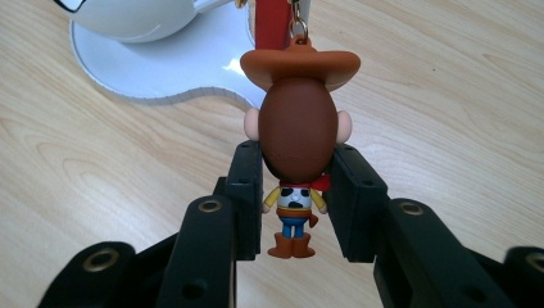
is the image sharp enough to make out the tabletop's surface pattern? Yes, the wood grain on the table is clearly visible.
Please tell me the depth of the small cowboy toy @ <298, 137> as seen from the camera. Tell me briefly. About 3.6 in from the camera.
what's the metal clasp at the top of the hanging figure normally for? It's normally used to clip the figure onto keys, a bag or a strap.
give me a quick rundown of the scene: Two black gripper fingers are on either side of a cowboy figure keychain with a brown hat, above a light wood-grain table. A glossy white object with a wavy-edged base sits at the upper left, and a red strip is behind the top of the keychain.
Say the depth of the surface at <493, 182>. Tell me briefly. About 9.3 in from the camera.
